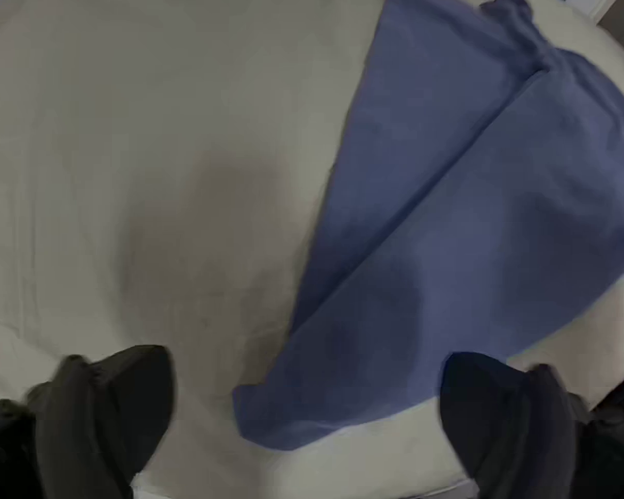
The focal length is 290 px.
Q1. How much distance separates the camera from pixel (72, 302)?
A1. Maybe 5.1 inches.

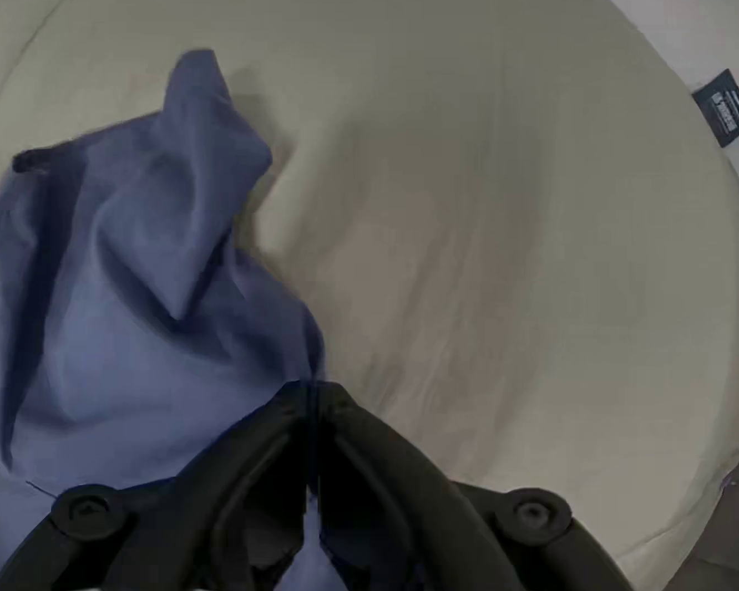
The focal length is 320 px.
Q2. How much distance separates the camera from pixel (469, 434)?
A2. Maybe 6.4 inches.

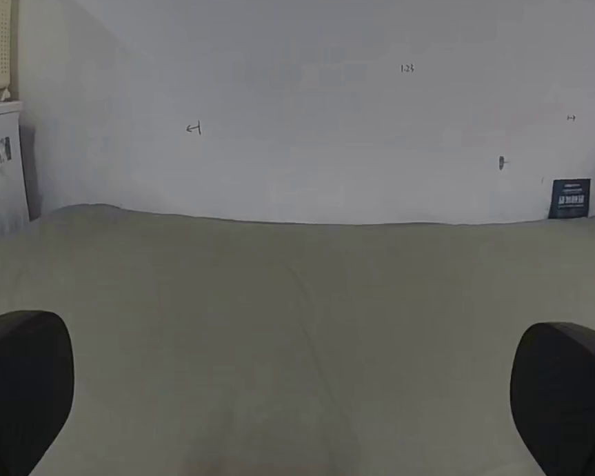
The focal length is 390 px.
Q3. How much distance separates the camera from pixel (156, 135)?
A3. Maybe 46.0 inches.

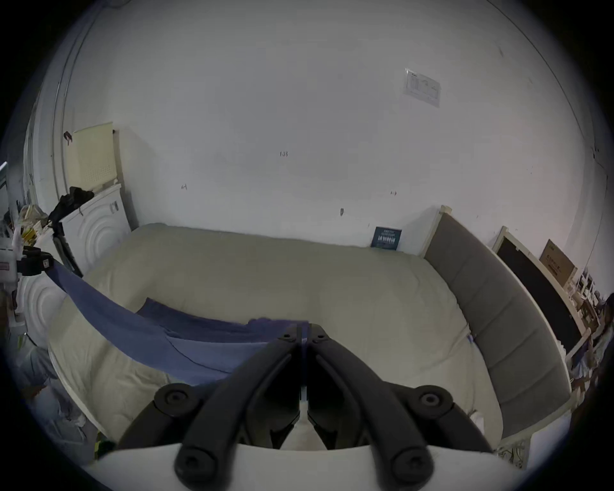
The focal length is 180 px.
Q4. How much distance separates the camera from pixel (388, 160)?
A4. Maybe 33.7 inches.

